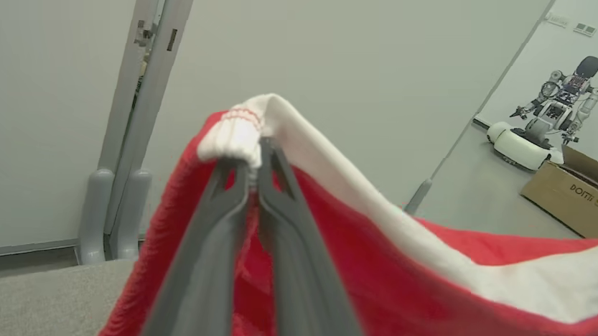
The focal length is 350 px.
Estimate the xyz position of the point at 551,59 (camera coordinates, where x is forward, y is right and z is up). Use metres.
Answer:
(3.627, 2.424, 1.051)

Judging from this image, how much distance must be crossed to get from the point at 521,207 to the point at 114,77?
98.90 inches

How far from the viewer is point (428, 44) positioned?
852 millimetres

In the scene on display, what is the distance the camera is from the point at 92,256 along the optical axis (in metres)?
0.63

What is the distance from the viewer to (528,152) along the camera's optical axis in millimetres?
3033

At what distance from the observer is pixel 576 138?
11.220 feet

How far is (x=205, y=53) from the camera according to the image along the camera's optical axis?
0.54 metres

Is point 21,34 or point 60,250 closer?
point 21,34

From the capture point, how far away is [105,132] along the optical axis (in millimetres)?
521

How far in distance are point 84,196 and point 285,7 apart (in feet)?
1.57

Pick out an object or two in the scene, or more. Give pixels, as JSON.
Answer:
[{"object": "white waistband", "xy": [499, 283]}]

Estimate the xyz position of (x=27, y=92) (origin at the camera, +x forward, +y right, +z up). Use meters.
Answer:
(0.412, -0.365, 0.099)

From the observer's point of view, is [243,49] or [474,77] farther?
[474,77]

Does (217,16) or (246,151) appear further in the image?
(217,16)

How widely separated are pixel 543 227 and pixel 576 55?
7.287 ft

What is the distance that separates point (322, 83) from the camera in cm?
73.2

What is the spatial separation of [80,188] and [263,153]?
58.9 centimetres

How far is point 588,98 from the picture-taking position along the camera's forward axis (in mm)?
3291
